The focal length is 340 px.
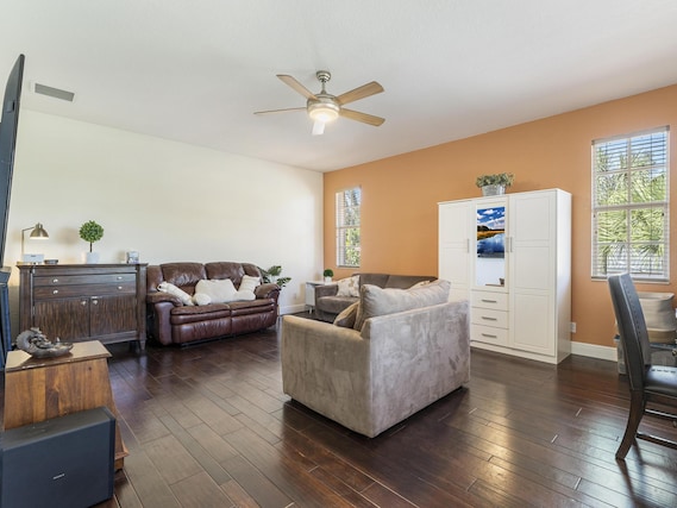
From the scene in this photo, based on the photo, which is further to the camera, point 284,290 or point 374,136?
point 284,290

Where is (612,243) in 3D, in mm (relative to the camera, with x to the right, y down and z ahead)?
(3110, -120, 3759)

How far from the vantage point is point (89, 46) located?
9.53ft

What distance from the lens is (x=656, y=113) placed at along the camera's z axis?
11.2ft

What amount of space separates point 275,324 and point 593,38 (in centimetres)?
513

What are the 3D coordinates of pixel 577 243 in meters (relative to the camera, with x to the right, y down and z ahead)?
(2.85, -0.13, 3.95)

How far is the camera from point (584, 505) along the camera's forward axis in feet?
5.27

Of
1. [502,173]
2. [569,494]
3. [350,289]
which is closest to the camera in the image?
[569,494]

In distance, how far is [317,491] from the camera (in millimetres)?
1766

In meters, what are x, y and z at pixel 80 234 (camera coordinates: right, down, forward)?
(-3.29, -0.24, 4.54)

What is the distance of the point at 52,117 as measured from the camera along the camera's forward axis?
4452mm

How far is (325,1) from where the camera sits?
2307mm

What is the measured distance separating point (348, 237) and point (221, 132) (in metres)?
3.10

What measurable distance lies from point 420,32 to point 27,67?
11.5ft

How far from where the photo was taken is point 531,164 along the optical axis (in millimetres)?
4329

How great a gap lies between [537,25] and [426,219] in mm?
3284

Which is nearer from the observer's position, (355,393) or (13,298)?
(355,393)

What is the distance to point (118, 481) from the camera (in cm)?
188

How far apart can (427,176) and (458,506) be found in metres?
4.69

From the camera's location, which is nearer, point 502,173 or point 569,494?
point 569,494

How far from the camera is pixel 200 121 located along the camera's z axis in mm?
4559

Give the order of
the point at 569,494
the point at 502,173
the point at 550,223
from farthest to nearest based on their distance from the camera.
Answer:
the point at 502,173 > the point at 550,223 > the point at 569,494

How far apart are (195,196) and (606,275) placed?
5.79 m
